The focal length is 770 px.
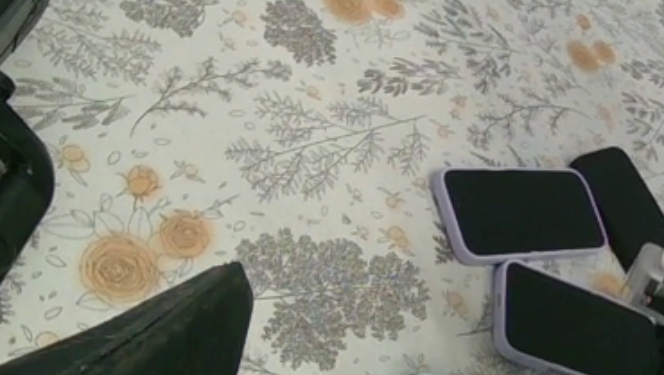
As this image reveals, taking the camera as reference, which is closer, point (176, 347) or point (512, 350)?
point (176, 347)

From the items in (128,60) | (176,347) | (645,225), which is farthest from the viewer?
(645,225)

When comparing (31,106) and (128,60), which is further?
(128,60)

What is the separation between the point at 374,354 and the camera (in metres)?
0.471

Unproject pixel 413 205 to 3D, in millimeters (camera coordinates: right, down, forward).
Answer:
(59, 12, 542)

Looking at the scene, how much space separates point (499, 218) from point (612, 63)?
29.5 centimetres

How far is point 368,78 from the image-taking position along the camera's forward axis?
0.585 m

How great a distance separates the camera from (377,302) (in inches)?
19.29

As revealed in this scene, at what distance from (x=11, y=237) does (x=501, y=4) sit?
483mm

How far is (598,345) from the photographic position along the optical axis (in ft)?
1.754

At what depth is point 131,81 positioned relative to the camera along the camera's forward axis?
19.48 inches

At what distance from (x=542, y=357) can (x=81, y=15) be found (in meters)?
0.366

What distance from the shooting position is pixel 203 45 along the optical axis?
532 millimetres

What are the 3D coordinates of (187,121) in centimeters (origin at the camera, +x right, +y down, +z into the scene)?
(-8.5, -4.1, 49.8)

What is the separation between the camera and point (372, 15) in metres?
0.622

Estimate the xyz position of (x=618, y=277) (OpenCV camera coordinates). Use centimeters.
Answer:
(23.2, 7.3, 59.9)

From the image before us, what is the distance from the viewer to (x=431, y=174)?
0.565m

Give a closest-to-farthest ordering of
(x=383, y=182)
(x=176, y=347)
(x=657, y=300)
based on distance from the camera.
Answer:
(x=176, y=347), (x=657, y=300), (x=383, y=182)

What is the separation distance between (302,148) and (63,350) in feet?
1.385

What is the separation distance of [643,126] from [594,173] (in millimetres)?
131

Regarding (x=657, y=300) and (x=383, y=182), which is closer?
(x=657, y=300)

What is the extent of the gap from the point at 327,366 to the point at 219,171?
135 mm

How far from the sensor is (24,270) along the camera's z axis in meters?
0.413
